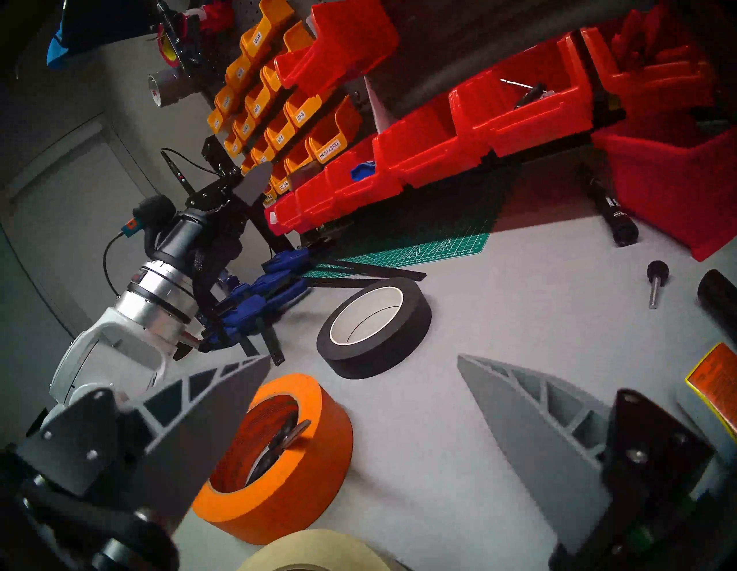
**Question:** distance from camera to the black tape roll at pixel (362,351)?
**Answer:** 217 millimetres

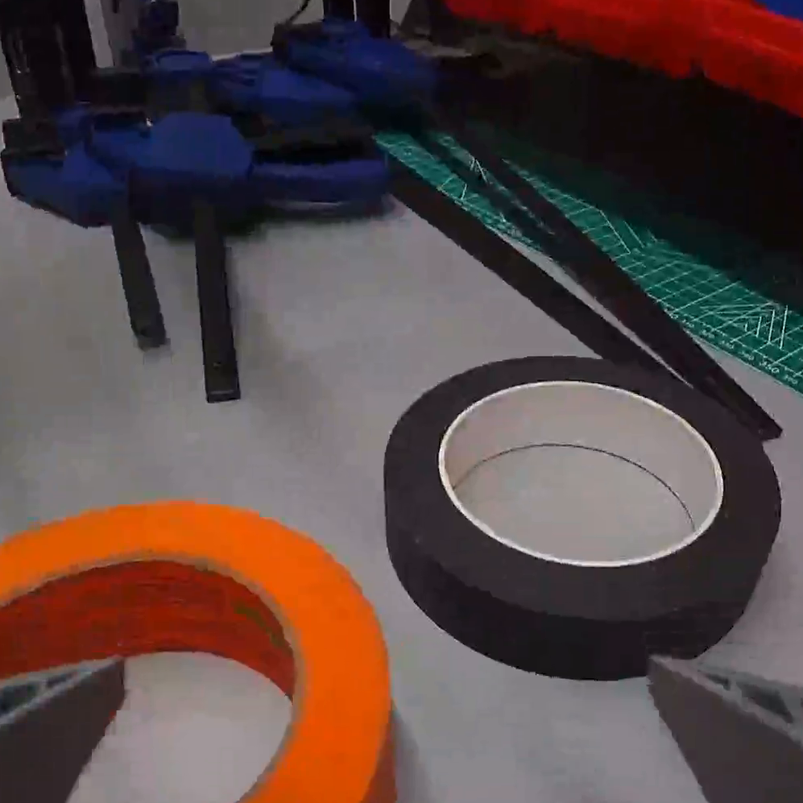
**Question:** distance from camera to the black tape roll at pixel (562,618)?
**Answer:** 183 millimetres

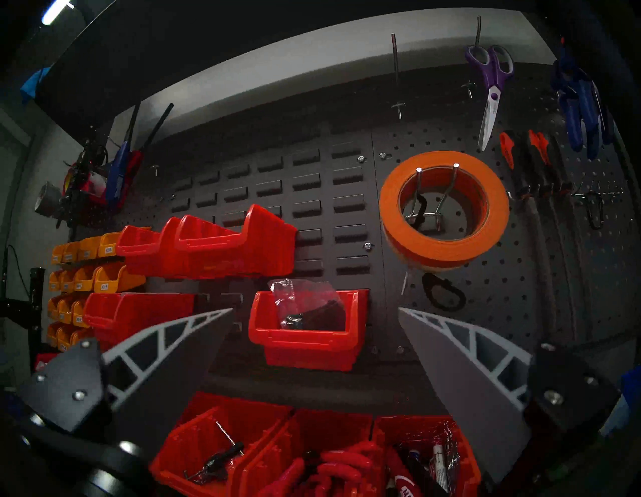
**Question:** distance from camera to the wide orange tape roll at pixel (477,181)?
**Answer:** 212 millimetres

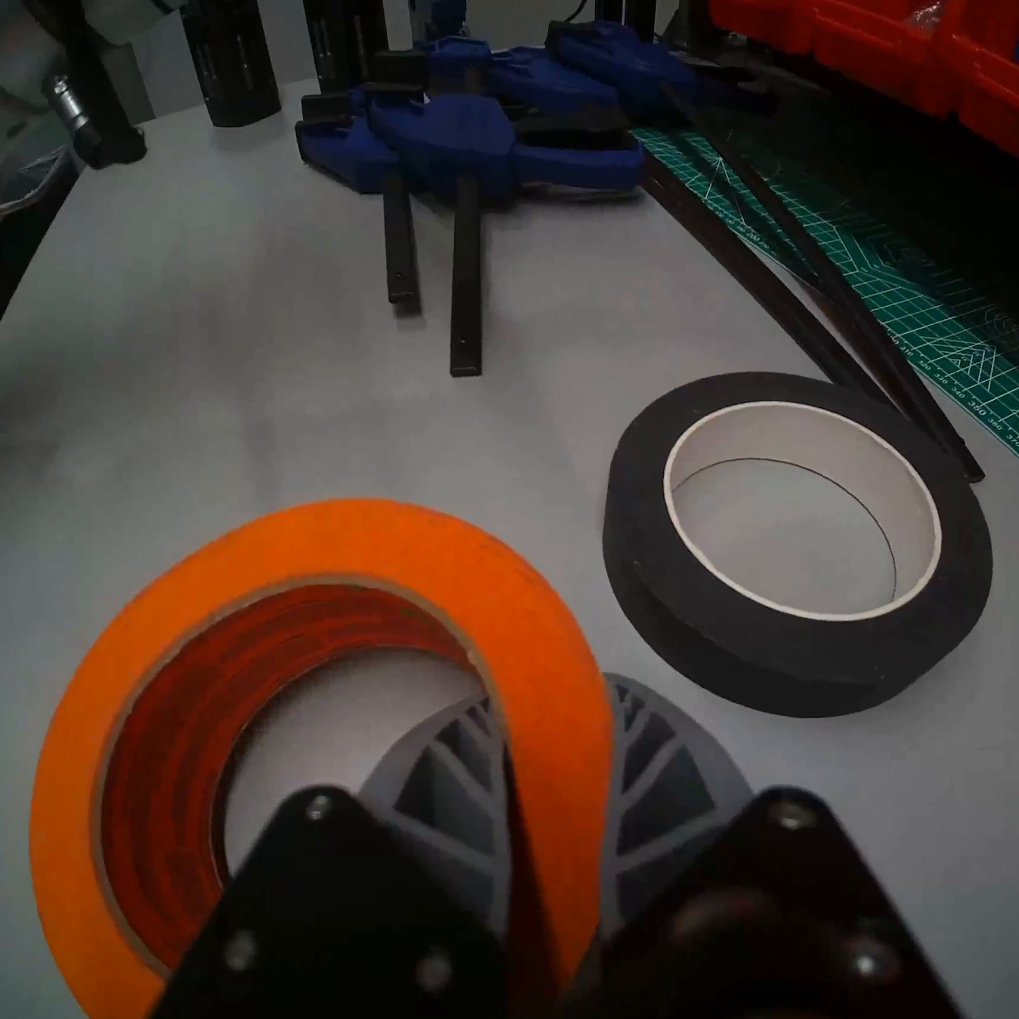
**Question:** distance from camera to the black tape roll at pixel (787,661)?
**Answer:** 133 millimetres

